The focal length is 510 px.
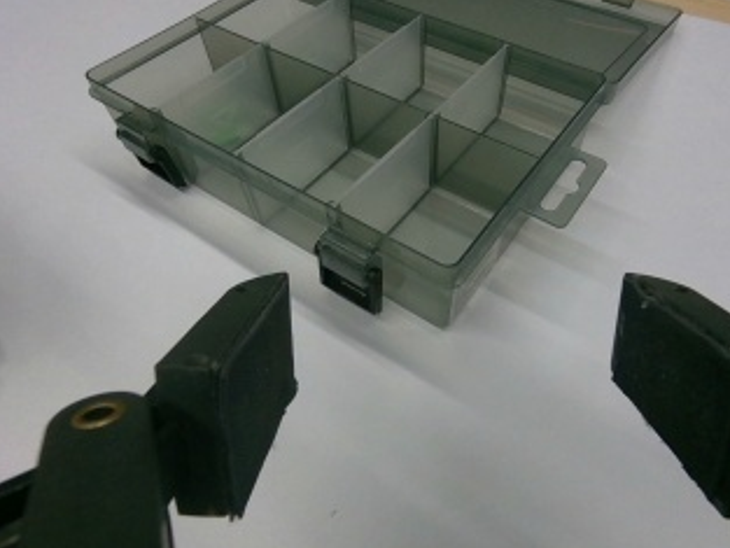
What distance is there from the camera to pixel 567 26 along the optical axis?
12.06 inches

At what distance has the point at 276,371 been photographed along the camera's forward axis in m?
0.089

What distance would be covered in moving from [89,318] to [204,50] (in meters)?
0.152

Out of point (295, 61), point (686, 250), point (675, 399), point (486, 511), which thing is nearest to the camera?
point (675, 399)

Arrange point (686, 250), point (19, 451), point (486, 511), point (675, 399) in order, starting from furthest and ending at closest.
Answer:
point (686, 250) > point (19, 451) > point (486, 511) > point (675, 399)

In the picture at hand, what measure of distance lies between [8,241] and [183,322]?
9.8 centimetres

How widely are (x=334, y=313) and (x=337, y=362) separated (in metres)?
0.021

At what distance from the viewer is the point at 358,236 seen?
17.5 cm

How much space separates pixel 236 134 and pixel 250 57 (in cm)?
3.7

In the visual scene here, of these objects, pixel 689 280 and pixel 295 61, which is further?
pixel 295 61

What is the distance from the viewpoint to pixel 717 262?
199 millimetres

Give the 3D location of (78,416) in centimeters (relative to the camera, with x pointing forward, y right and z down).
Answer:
(6.9, -3.7, 1.8)

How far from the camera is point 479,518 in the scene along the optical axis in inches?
6.00

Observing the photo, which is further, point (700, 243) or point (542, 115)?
point (542, 115)

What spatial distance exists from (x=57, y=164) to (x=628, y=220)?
0.276 m

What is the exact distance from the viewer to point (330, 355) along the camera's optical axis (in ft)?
0.624

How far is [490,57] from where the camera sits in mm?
241

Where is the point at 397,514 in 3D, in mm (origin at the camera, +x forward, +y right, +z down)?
(156, 10, 74)

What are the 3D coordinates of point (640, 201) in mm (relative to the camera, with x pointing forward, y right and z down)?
(222, 126, -33)

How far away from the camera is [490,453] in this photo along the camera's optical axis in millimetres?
163

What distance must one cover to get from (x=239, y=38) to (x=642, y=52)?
220 millimetres

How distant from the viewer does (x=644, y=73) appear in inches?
10.93

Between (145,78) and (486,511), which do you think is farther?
(145,78)
